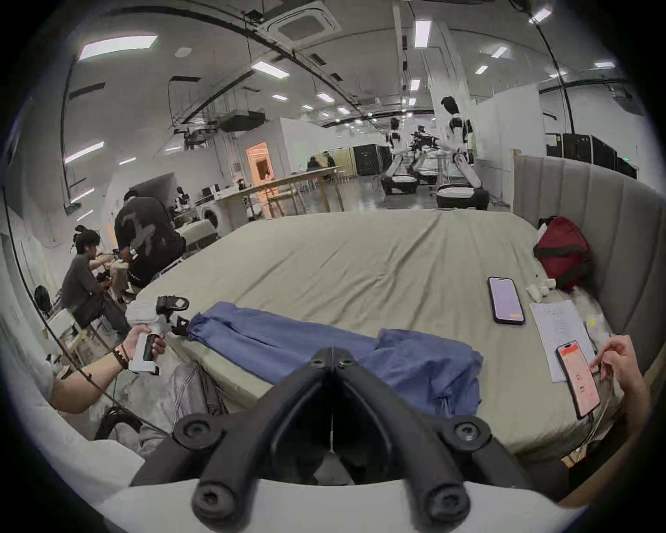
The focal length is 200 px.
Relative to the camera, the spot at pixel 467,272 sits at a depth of 471 mm.
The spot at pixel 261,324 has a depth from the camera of 423 mm.
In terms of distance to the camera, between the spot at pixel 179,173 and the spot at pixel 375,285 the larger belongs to the spot at pixel 179,173.
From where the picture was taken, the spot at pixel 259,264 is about 761 mm away.
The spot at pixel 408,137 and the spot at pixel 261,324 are 4052 mm apart.
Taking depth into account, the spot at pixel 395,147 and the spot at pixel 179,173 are 7277 mm apart.
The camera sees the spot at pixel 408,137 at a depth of 3067 mm.
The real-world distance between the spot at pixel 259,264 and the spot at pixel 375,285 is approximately 485 mm.
